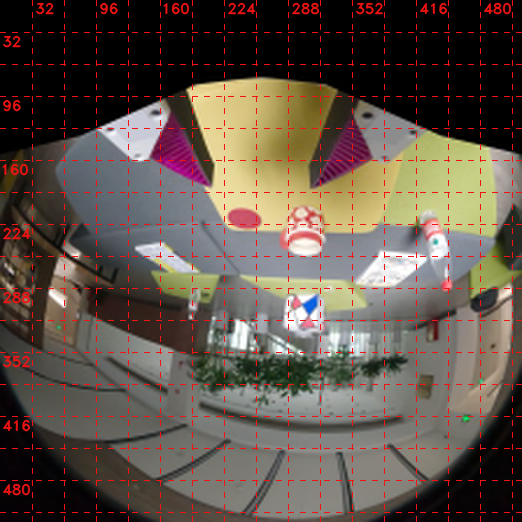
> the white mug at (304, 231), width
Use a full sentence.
The span of the white mug at (304, 231) from edge to edge is 3.7 in.
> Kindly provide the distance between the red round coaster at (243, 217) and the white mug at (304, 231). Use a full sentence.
The direct distance between the red round coaster at (243, 217) and the white mug at (304, 231) works out to 7.1 in.
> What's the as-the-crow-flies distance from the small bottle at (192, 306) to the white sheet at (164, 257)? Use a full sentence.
The 3D distance between the small bottle at (192, 306) and the white sheet at (164, 257) comes to 23.2 in.
